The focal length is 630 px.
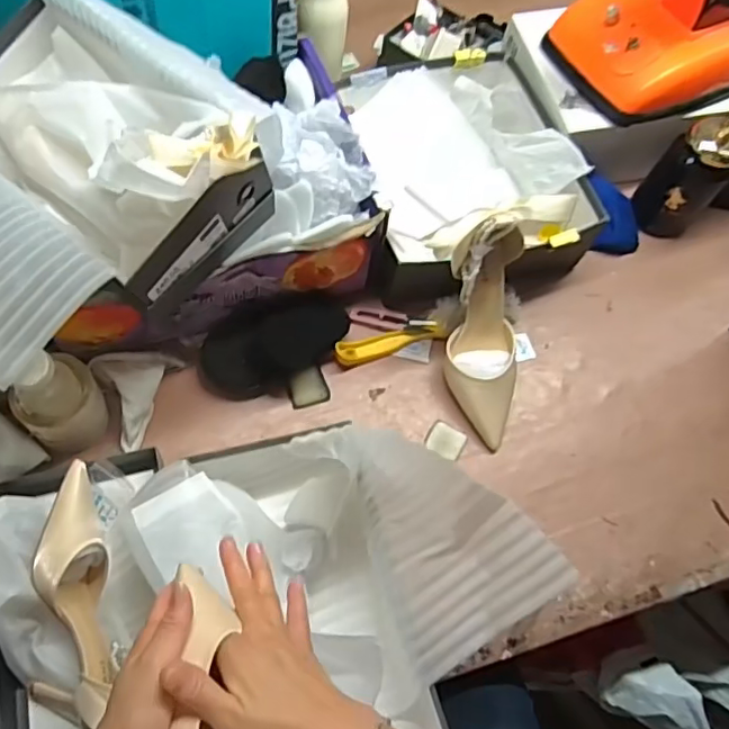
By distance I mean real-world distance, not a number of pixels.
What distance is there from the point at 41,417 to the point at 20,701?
0.910 ft

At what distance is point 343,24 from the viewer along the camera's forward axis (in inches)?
32.30

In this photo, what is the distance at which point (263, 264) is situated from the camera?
66.8cm

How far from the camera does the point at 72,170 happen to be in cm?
55.3

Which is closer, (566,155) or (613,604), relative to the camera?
(613,604)

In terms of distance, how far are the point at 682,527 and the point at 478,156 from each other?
49.3 centimetres

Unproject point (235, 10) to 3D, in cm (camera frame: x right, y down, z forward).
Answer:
(-15.3, -40.2, 70.6)

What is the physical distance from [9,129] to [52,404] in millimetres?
274

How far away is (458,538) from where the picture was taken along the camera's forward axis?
21.27 inches

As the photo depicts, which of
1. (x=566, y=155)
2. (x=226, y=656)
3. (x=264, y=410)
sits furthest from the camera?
(x=566, y=155)

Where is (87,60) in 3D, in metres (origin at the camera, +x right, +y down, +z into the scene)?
(-0.295, -0.320, 0.625)

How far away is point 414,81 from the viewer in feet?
2.889

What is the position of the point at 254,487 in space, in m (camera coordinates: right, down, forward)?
(-0.129, 0.137, 0.691)

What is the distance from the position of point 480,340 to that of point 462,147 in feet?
0.915

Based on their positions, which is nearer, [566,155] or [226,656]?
[226,656]

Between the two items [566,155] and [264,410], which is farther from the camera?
[566,155]

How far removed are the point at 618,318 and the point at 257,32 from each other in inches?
21.91

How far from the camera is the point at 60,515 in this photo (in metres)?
0.564

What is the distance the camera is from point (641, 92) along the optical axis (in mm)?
799

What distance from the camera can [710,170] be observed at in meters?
0.811

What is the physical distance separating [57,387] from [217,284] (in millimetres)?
200

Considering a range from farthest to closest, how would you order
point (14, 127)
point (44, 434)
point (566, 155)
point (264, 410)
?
point (566, 155)
point (264, 410)
point (44, 434)
point (14, 127)

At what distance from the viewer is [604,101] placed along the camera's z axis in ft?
2.716
